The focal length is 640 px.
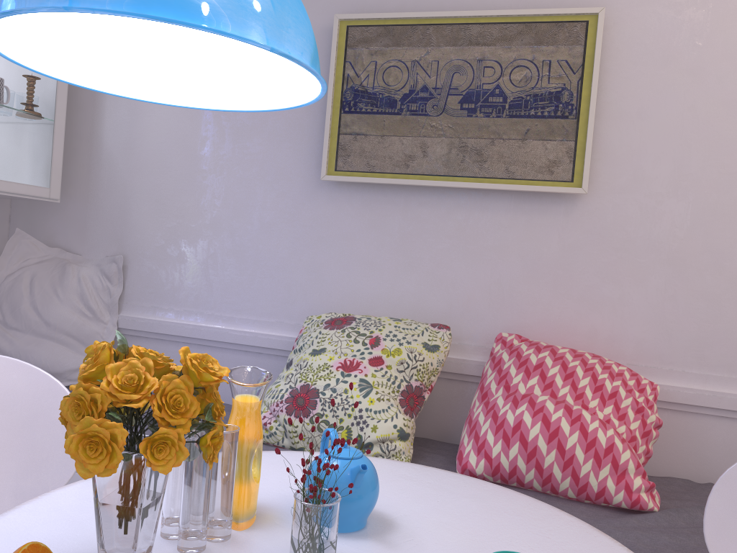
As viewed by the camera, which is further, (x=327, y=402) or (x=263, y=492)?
(x=327, y=402)

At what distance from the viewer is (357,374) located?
2037mm

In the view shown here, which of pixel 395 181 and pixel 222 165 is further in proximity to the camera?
pixel 222 165

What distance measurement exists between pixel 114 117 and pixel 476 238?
65.4 inches

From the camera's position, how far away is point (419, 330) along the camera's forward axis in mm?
2200

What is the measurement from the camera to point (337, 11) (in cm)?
249

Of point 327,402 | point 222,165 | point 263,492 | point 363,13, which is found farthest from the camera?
point 222,165

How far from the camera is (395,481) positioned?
1.41 meters

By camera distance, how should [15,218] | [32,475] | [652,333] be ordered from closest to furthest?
[32,475]
[652,333]
[15,218]

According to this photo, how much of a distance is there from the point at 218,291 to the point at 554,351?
1.37 m

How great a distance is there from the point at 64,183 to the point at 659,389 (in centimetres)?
255

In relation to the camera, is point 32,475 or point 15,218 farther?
point 15,218

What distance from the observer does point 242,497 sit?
110 centimetres

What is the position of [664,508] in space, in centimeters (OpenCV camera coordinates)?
(84, 66, 181)

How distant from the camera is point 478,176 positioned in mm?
2275

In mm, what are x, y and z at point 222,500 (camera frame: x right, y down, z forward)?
(-241, 368, 1051)

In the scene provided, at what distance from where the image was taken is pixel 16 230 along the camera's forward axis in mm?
2725

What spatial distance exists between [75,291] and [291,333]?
97 cm

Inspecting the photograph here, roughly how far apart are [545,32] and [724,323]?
1.15m

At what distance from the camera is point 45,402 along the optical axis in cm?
139

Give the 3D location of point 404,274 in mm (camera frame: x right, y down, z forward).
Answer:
(138, -7, 2420)

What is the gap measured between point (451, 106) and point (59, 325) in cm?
181

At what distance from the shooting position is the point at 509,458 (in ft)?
5.99
